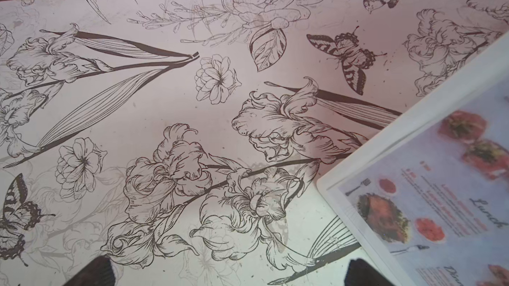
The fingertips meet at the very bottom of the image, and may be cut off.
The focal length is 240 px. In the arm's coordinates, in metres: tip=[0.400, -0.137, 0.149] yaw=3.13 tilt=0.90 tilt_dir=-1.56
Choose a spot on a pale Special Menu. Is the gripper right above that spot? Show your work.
Pale Special Menu: pixel (472, 201)
Where the gripper would land: (235, 261)
Offset right in the picture ≈ 0.132 m
Offset up in the picture ≈ 0.030 m
Picture right, in the arm's axes = (cos(yaw), sin(yaw)) = (cos(3.13), sin(3.13)) = (-1.000, 0.012)
Picture up, in the arm's axes = (-sin(yaw), cos(yaw)) = (-0.012, -1.000)
Move = offset right × picture right + offset up × picture up = 0.132 × (-1.000, 0.012) + 0.030 × (-0.012, -1.000) = (-0.132, -0.028) m
Goal = tip + move = (0.400, -0.137) + (-0.132, -0.028) = (0.268, -0.165) m
Distance to move = √((-0.132)² + (-0.028)²) = 0.135 m
Lined up (within 0.02 m)? 0.135 ≥ 0.02, so no
